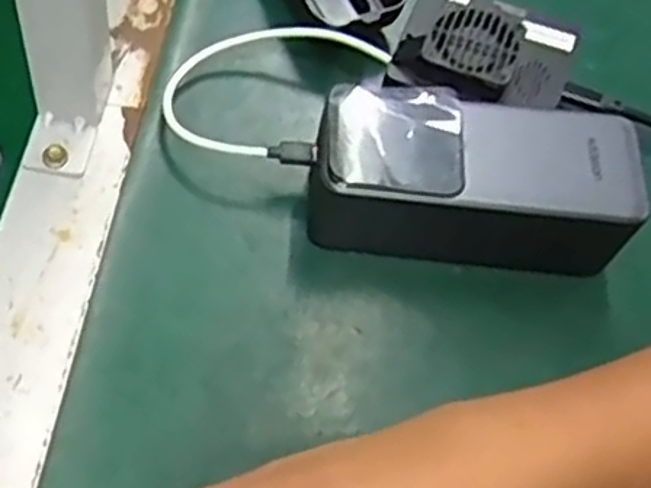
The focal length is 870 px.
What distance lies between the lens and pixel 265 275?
0.388 meters

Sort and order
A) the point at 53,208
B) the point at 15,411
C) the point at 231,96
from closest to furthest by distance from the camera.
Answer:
1. the point at 15,411
2. the point at 53,208
3. the point at 231,96

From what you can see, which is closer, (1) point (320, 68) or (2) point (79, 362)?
(2) point (79, 362)

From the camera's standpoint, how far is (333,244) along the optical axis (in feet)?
1.312

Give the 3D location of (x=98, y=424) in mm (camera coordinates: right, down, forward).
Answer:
(-91, 73, 347)

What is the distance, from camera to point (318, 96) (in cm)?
44.1

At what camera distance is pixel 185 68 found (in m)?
0.422

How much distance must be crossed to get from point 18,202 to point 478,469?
22.9cm

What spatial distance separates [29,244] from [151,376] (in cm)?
8.1

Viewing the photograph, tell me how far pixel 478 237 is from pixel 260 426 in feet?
0.396

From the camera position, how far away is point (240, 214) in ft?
1.293

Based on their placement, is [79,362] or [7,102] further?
[7,102]

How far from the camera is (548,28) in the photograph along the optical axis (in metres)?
0.424

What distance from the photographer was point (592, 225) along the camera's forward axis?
371 mm

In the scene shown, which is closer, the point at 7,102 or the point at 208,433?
the point at 208,433

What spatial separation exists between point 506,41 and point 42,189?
0.724 feet

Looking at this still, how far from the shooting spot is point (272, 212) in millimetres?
395

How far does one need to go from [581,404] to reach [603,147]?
0.410 ft

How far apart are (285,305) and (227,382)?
0.042 m

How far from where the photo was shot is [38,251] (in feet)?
1.223

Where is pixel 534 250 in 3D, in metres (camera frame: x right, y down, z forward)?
(0.087, 0.002, 0.389)

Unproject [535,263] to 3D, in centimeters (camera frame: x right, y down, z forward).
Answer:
(8.9, 0.8, 39.7)

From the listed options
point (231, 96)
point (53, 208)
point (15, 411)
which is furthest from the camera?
point (231, 96)
